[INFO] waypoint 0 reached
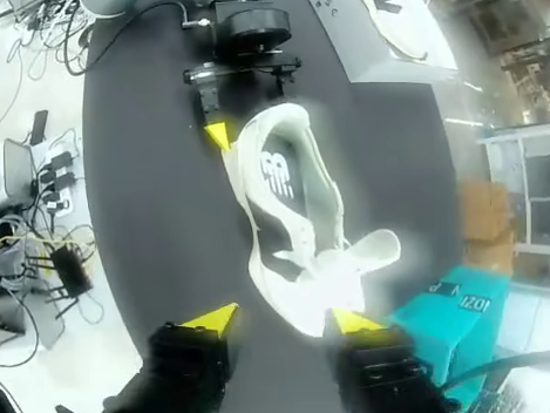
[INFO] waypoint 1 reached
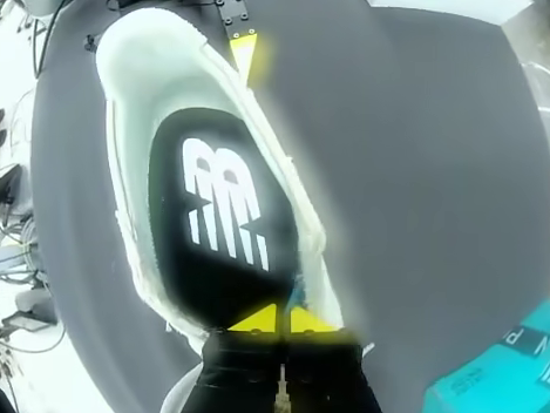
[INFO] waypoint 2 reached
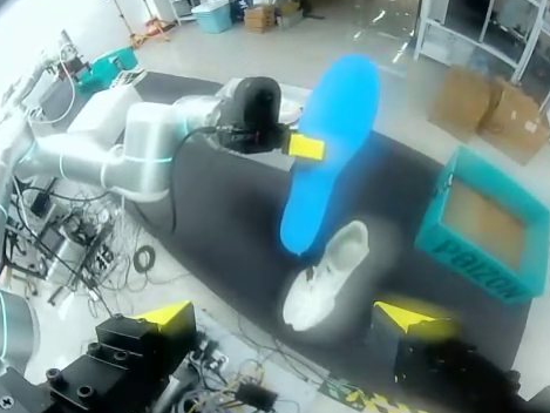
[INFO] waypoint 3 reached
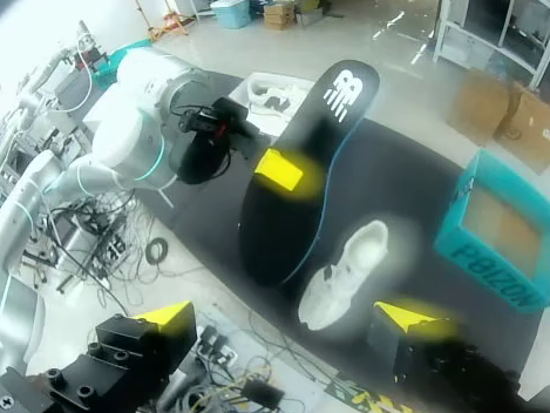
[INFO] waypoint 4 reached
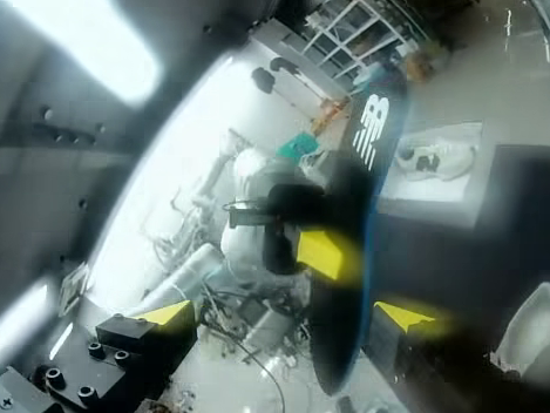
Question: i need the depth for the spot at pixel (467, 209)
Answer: about 17.3 inches

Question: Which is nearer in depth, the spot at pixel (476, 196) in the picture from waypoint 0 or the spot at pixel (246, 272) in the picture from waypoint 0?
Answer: the spot at pixel (246, 272) in the picture from waypoint 0

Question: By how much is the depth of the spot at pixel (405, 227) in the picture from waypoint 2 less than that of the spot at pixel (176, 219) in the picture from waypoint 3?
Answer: 5.3 inches

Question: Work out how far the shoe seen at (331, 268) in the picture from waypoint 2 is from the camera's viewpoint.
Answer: about 18.0 inches

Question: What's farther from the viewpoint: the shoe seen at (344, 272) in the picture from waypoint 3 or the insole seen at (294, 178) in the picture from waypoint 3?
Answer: the shoe

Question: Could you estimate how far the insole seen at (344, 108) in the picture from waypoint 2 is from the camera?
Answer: about 9.6 inches

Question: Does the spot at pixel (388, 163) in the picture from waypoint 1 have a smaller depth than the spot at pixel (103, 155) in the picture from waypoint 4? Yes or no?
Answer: yes

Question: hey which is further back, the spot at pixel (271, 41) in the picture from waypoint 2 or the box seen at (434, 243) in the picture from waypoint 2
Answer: the spot at pixel (271, 41) in the picture from waypoint 2

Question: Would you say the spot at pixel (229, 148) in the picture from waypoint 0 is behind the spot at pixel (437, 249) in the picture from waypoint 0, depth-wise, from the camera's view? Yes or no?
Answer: no

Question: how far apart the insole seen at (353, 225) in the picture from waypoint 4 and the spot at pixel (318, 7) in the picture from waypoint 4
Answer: about 189.6 inches

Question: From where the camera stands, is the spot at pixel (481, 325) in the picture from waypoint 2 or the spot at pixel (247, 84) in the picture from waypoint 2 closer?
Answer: the spot at pixel (247, 84) in the picture from waypoint 2

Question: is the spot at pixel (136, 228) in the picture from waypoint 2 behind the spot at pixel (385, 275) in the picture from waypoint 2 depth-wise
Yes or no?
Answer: yes

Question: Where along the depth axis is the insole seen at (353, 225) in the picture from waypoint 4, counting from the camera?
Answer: about 6.2 inches

